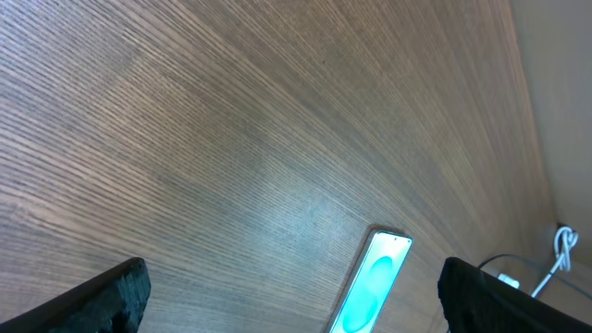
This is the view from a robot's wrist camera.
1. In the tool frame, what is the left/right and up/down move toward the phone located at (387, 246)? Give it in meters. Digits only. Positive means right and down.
0.094, 0.137
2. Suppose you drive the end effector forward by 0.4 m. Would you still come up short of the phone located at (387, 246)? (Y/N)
N
